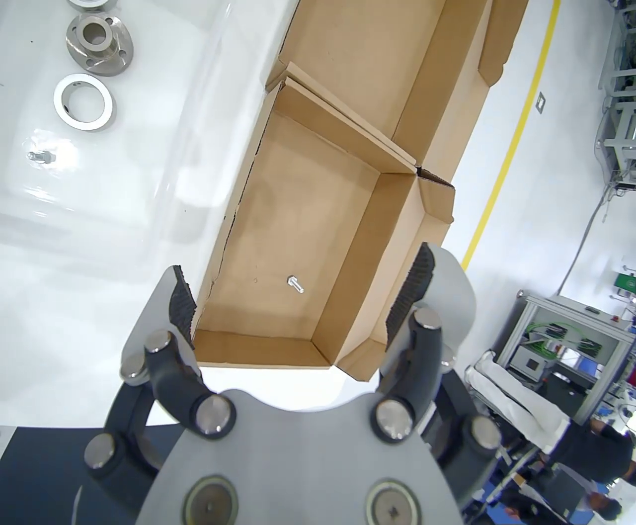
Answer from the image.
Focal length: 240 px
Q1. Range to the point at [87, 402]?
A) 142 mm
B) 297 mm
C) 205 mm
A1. B)

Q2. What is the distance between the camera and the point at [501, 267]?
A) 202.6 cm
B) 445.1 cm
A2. A)

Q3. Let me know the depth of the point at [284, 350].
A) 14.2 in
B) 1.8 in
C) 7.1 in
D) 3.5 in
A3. A)

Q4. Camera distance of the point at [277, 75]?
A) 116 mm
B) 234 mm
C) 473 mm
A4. B)

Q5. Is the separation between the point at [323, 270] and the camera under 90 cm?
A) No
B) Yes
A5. B)

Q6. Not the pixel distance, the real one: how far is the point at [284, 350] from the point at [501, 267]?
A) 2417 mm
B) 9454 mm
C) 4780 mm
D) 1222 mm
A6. A)

